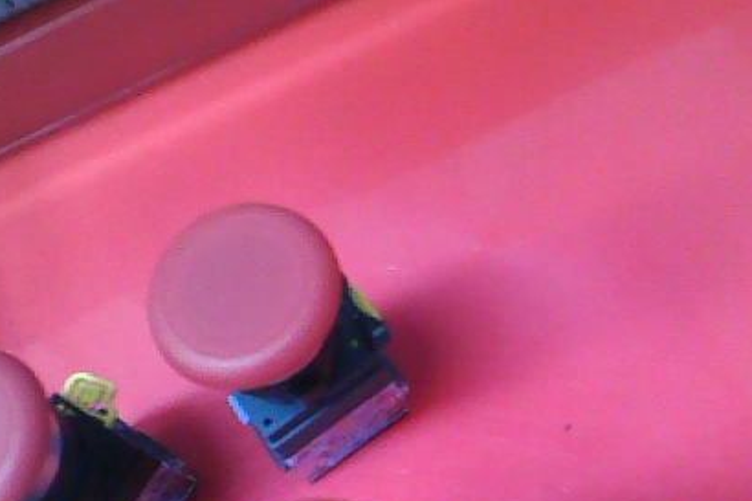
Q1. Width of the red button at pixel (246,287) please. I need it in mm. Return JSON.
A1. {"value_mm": 37}

